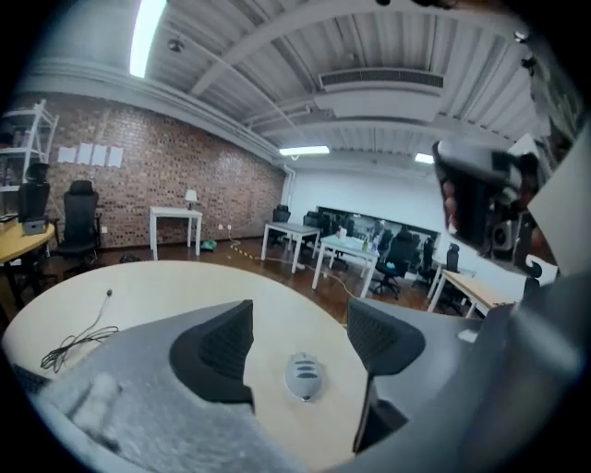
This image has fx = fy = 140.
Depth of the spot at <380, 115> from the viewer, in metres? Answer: 1.483 metres.
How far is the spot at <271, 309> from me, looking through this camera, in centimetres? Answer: 40.5 centimetres.
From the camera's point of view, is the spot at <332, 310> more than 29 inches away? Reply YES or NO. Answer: YES.
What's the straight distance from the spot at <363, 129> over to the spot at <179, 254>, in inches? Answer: 160.1 inches.
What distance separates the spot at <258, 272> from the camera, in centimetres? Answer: 216.4 centimetres.
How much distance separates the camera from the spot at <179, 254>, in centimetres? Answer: 195.8 centimetres.
